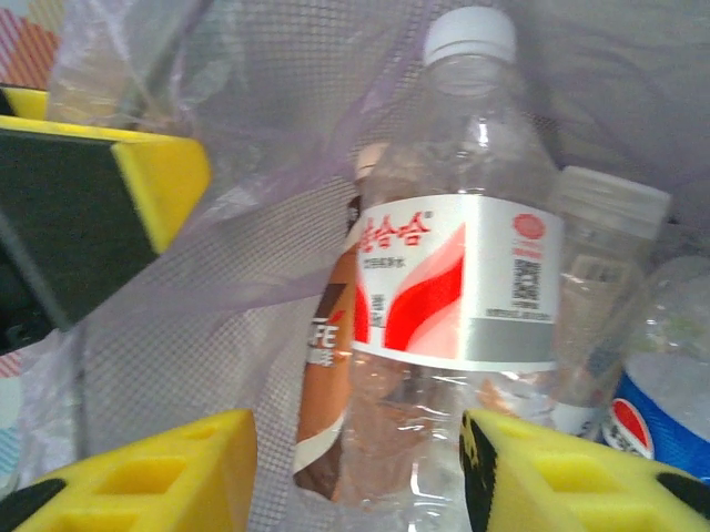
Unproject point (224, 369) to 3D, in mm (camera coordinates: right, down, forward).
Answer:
(-56, 46, 196)

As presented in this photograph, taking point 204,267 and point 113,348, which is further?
point 204,267

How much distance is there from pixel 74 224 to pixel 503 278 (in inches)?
4.66

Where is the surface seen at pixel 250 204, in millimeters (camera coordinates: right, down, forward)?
(-38, -24, 167)

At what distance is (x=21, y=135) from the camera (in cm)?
10.5

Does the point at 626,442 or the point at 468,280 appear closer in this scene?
the point at 468,280

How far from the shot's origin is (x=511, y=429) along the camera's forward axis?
3.11 inches

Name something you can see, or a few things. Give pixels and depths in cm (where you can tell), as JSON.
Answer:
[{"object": "clear white-capped bottle", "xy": [455, 278]}, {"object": "brown-labelled bottle", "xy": [327, 367], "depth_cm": 17.7}]

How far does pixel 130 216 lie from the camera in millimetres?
126

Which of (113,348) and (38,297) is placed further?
(113,348)

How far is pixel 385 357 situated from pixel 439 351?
0.017 metres

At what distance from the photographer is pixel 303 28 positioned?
14.1 centimetres

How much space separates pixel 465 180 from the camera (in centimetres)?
12.6

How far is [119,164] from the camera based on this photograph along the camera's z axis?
0.395 feet

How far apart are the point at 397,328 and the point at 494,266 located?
3.2cm

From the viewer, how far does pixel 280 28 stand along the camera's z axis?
13.7 centimetres

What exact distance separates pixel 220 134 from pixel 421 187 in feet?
0.234

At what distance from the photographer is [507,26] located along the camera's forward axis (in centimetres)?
14.3
